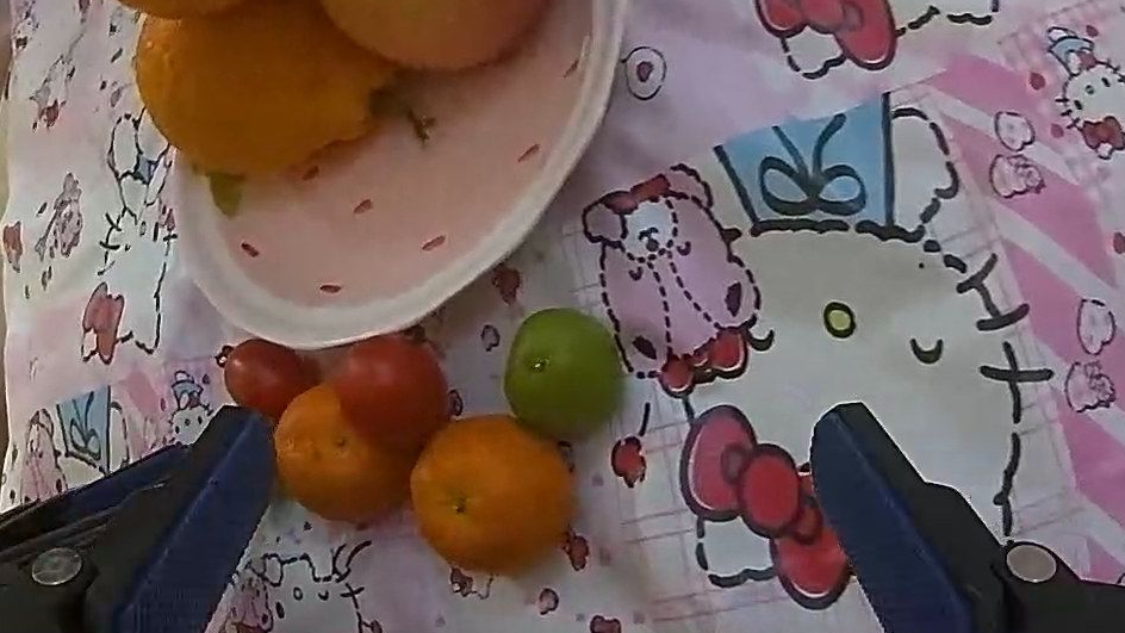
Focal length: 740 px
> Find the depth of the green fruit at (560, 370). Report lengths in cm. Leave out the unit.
18.7
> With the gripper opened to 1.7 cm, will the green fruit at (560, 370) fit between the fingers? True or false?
false
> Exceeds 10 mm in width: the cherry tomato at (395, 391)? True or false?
true
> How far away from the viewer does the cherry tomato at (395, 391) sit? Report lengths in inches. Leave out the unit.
7.4
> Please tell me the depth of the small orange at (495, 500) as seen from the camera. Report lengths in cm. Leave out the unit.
17.9
